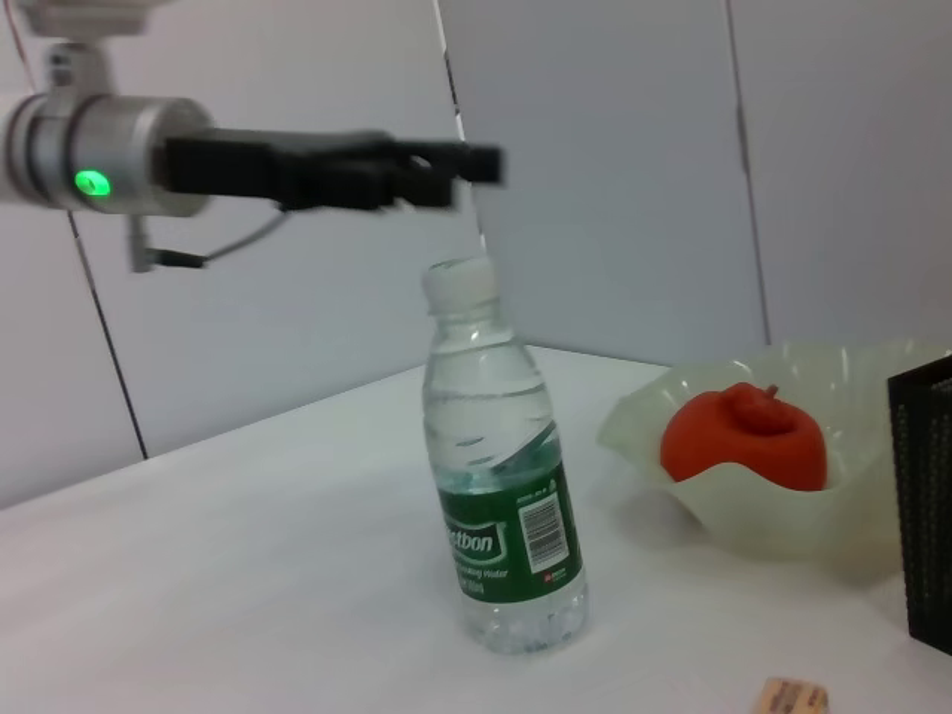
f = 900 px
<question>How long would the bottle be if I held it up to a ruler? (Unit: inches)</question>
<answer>7.0 inches</answer>
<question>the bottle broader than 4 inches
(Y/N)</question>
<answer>N</answer>
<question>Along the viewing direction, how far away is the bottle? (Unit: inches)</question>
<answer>15.1 inches</answer>
